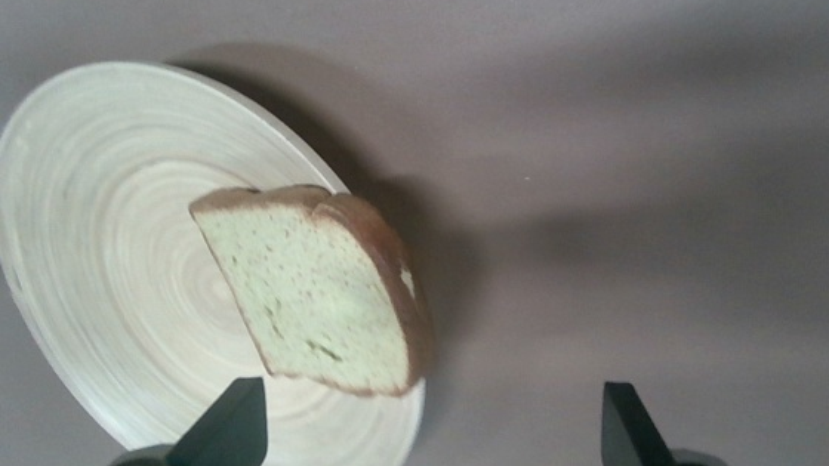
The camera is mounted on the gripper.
fingertip-to-plate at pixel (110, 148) distance: 278 millimeters
end effector to the bread axial: 112 millimeters
required lateral move for the bread: Left
